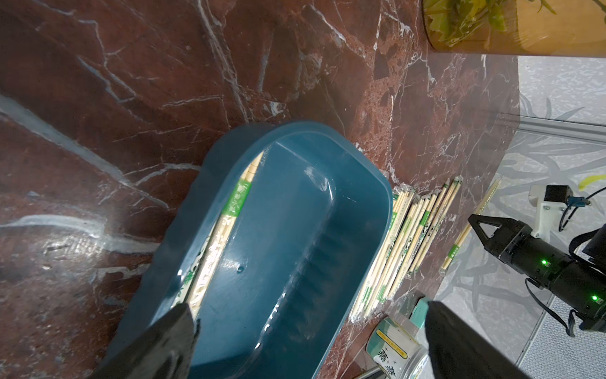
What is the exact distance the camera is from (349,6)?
0.18 metres

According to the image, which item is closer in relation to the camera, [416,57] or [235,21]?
[235,21]

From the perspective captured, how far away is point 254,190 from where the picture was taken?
182 mm

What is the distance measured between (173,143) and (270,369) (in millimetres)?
217

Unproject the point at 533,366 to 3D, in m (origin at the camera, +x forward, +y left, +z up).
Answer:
(0.582, -0.574, -0.410)

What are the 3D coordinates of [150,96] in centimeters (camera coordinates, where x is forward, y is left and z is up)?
(12.9, 8.3, 4.8)

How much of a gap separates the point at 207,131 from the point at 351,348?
16.78 inches

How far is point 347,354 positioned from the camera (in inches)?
16.66

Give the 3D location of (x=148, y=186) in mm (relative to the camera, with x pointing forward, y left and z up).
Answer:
(144, 93, 2)

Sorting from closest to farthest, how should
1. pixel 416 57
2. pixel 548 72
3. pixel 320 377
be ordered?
pixel 416 57, pixel 320 377, pixel 548 72

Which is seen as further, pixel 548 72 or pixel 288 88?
pixel 548 72

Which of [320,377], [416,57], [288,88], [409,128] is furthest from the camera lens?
[320,377]

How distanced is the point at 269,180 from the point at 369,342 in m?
0.42

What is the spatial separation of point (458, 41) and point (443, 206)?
307 mm

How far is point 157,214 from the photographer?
152 millimetres

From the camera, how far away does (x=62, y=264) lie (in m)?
0.13

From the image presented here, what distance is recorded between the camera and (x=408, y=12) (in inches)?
8.98

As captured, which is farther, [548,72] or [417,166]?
[548,72]

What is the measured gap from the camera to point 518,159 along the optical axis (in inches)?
27.14

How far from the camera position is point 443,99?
0.33 m

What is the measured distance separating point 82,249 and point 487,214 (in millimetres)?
905

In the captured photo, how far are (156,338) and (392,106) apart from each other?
0.27 m

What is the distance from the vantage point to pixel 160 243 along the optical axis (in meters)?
0.15
